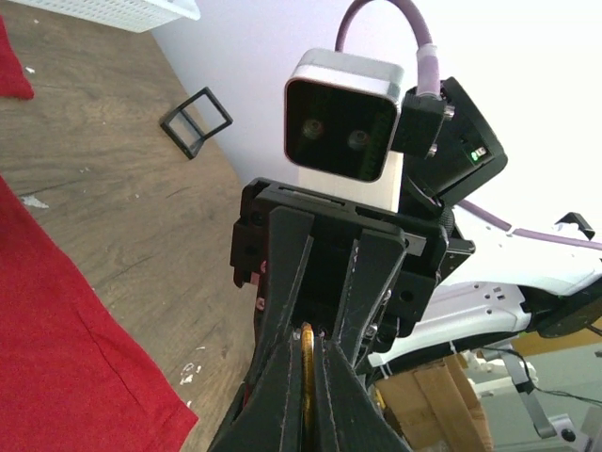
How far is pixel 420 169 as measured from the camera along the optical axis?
0.742 feet

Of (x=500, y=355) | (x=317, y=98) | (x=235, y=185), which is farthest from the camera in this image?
(x=500, y=355)

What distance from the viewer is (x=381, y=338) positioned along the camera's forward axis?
18.9 cm

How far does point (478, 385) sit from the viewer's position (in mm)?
1281

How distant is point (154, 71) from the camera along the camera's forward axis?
24.36 inches

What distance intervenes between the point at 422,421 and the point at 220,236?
0.653m

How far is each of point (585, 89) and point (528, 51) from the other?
0.382 ft

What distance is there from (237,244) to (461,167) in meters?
0.141

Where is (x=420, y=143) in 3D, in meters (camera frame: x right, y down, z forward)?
(0.047, -0.034, 0.148)

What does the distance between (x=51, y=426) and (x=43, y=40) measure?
41.5cm

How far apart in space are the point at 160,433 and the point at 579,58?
0.799 m

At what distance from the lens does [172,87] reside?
2.134 ft

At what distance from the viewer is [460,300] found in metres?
0.449

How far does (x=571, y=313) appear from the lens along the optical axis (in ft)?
1.268

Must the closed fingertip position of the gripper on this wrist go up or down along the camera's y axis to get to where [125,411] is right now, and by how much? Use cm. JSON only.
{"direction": "down", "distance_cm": 12.1}

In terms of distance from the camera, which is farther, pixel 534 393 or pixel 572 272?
pixel 534 393

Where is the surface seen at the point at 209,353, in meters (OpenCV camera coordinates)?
(-0.114, 0.148, 0.436)

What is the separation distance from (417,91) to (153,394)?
339 mm

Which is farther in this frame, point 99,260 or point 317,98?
point 99,260

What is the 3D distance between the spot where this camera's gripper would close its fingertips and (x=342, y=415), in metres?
0.037

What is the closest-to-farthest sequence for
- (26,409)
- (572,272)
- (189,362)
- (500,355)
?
(26,409), (572,272), (189,362), (500,355)

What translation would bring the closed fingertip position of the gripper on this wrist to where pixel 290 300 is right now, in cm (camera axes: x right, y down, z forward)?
(-0.6, -0.9, 3.7)

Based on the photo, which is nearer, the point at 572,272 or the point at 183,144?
the point at 572,272

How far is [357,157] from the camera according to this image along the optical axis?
0.484ft

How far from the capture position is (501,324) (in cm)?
42.9

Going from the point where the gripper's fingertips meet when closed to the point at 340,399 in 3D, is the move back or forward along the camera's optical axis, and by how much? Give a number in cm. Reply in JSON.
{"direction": "back", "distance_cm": 3.2}

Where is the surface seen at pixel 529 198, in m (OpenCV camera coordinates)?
(0.420, -0.058, 0.685)
